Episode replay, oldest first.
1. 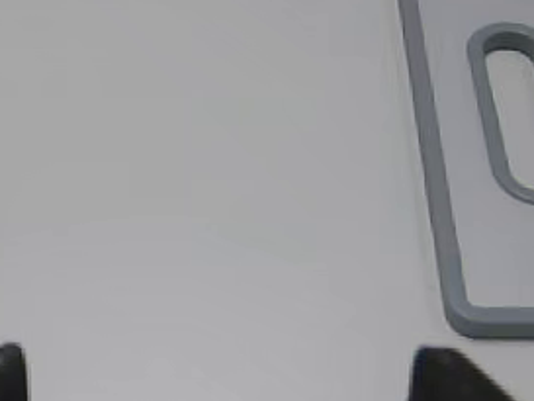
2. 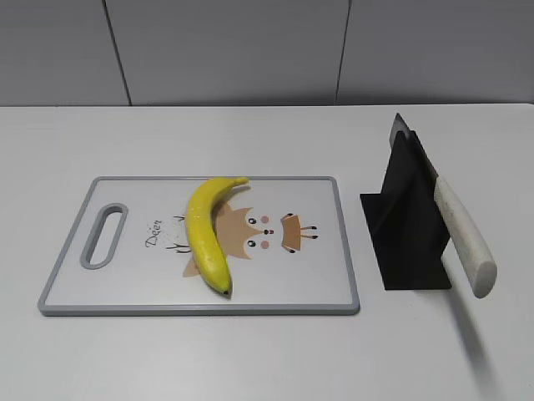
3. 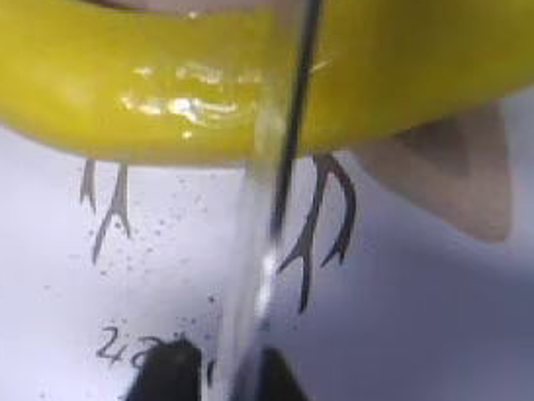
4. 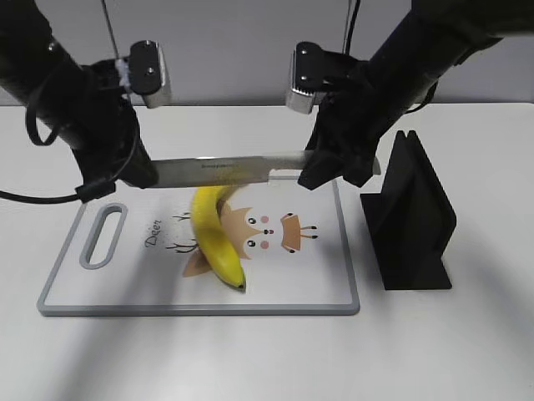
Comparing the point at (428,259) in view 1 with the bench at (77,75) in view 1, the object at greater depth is the bench at (77,75) in view 1.
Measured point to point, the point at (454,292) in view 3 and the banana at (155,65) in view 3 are 9.1 centimetres apart.
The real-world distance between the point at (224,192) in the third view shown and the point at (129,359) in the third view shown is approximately 4.7 centimetres.
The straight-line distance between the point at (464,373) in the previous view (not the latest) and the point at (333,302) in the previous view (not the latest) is 3.5 centimetres.
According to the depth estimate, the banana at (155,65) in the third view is 20.3 centimetres from the camera.
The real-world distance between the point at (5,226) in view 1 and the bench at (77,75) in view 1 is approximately 9.6 centimetres.
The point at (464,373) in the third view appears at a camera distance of 23.4 centimetres.
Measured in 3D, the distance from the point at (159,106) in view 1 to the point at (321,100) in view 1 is 7.8 centimetres.
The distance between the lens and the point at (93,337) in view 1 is 38.2 centimetres.
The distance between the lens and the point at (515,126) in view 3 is 23.3 centimetres.
